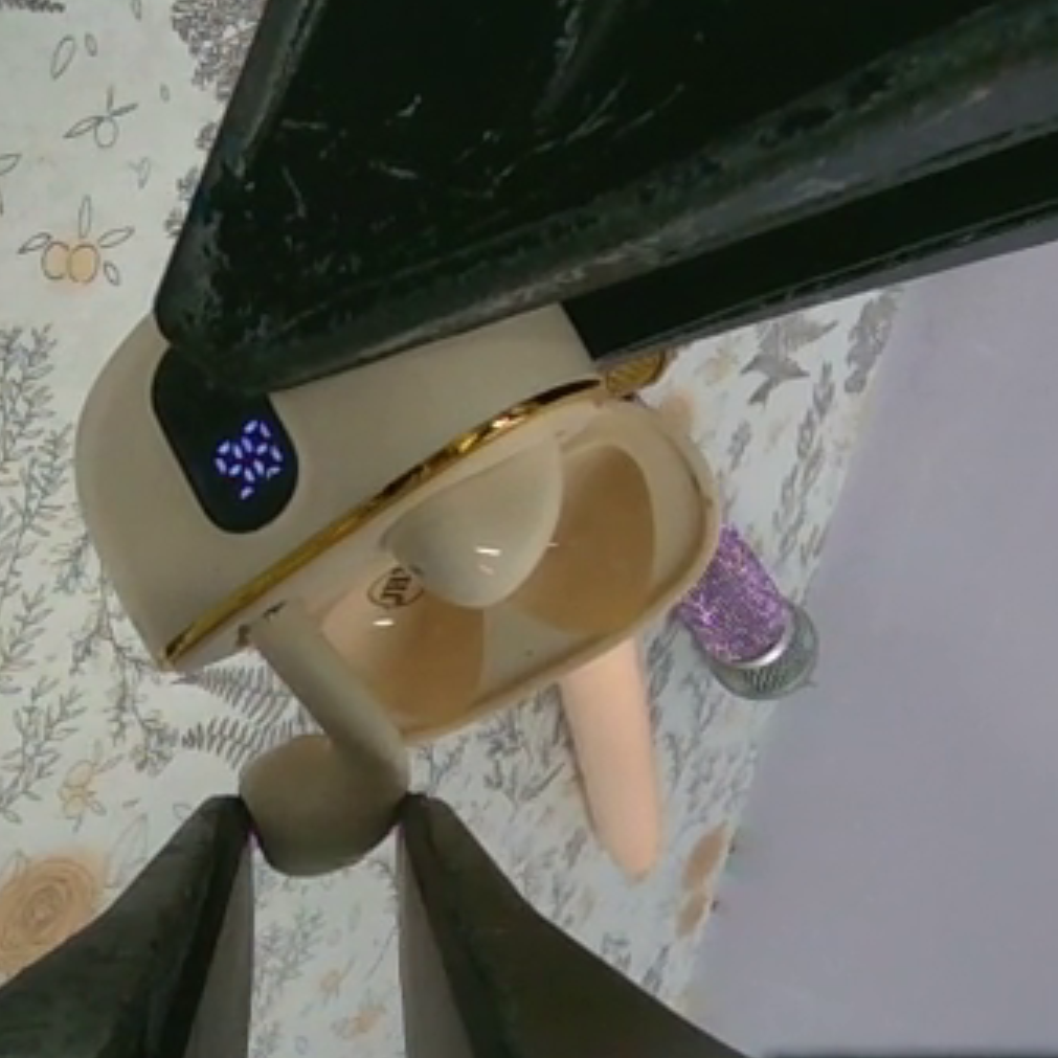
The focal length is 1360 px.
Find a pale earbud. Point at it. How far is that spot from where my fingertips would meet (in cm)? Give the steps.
Where the fingertips would meet: at (322, 817), depth ~ 14.9 cm
Pale earbud: at (478, 525), depth ~ 11.3 cm
Ahead = object depth - fingertip depth = 11.3 - 14.9 = -3.6 cm
Right of the fingertips ~ 1.3 cm
Down from the fingertips ~ -2.9 cm
Total distance = sqrt(ahead**2 + right**2 + down**2) = sqrt((-3.6)**2 + 1.3**2 + (-2.9)**2) = 4.8 cm
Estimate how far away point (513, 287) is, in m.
0.097
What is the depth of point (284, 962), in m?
0.520
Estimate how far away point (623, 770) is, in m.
0.580
